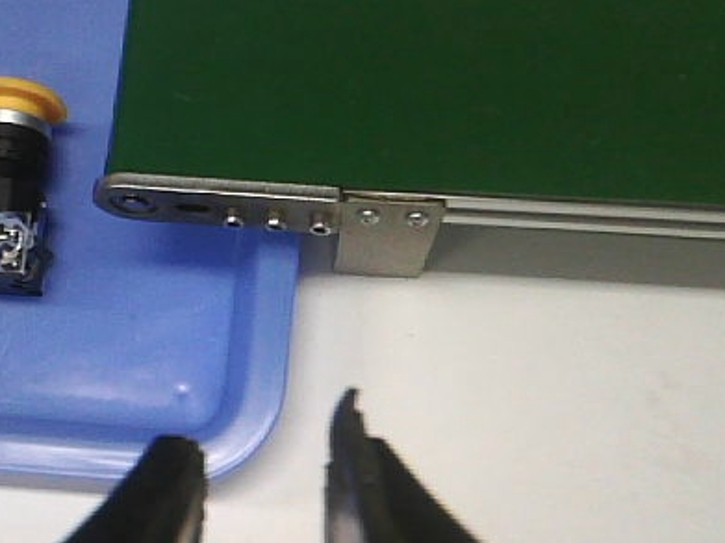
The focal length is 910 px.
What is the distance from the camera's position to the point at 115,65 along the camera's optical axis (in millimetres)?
375

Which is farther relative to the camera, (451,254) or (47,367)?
(451,254)

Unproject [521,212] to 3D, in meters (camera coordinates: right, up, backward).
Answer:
(0.051, 0.019, -0.298)

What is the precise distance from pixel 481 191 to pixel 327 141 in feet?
0.169

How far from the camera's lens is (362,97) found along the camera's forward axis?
302 millimetres

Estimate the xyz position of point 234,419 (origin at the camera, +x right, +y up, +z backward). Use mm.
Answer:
(-44, -51, -309)

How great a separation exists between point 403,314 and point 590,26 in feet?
0.391

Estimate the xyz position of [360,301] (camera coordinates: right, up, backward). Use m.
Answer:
(-0.001, -0.011, -0.348)

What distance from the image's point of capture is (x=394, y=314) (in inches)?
13.68

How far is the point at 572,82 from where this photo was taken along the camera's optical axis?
1.009 ft

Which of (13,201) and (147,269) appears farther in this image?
(147,269)

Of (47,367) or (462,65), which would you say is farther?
(47,367)

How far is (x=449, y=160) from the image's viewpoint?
295mm

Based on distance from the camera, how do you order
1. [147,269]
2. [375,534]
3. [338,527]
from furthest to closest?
1. [147,269]
2. [338,527]
3. [375,534]

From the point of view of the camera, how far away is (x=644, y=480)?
33.2cm

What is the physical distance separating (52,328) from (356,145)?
136mm

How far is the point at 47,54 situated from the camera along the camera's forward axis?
37.5 cm

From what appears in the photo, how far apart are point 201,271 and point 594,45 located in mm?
160

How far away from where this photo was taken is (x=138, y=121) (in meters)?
0.295

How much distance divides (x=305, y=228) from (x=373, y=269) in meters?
0.048

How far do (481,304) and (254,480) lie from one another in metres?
0.108

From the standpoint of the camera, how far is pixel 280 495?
0.320m

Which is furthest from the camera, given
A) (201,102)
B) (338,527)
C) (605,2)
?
(605,2)
